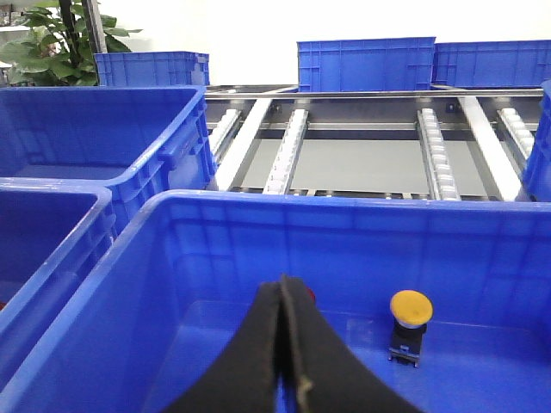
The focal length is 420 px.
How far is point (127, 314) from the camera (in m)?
0.392
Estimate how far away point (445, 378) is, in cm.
42.9
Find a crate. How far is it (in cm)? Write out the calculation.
Position in the image: (380, 64)
Opposite edges: (299, 66), (432, 63)
Span in pixels = sqrt((432 - 299)^2 + (66 - 63)^2) = 133 px
Physical span: about 42.5 cm
Distance = focal length * physical span / span in pixels = 420 * 42.5 / 133 = 134.2 cm
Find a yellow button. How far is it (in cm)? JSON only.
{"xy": [410, 305], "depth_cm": 40.8}
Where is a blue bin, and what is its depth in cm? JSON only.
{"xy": [136, 142], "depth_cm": 81.8}
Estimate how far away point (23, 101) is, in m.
0.815
